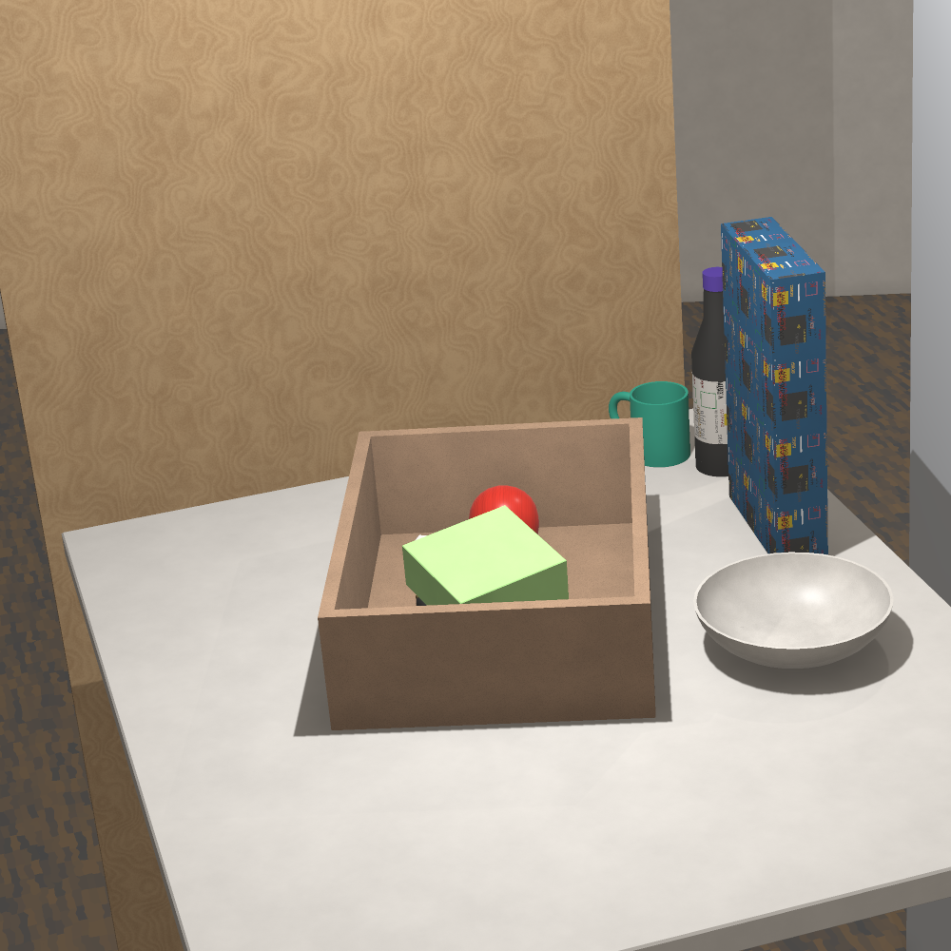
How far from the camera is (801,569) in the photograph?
2243mm

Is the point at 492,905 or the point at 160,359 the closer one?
the point at 492,905

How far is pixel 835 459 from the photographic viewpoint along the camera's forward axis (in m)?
4.571

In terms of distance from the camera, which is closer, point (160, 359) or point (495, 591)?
point (495, 591)

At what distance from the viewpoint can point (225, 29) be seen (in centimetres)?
255.0

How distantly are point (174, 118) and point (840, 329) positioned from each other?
2854mm

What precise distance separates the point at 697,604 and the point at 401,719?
0.307 m

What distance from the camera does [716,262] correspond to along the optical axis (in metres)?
5.347

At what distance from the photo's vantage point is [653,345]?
2868 mm

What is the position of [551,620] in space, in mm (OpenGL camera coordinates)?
(68, -130, -2043)

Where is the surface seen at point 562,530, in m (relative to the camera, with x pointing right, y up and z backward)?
(0.093, -0.058, -2.426)

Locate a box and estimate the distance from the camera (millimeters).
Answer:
[775, 385], 2234 millimeters

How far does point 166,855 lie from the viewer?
1944 mm

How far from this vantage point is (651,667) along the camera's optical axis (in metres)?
2.059

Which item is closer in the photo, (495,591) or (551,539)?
(495,591)

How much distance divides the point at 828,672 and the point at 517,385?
2.672 feet

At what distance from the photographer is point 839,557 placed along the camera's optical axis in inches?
87.70

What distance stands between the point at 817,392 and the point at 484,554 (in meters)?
0.381
